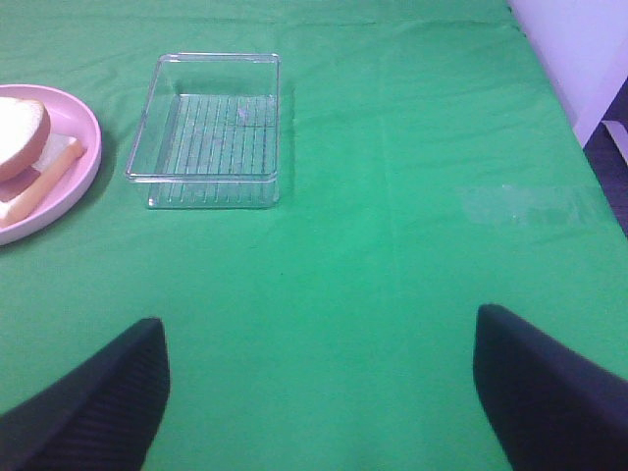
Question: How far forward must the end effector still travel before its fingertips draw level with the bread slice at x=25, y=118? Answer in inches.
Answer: 14.0in

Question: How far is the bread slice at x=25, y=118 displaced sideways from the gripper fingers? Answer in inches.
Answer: left by 10.0in

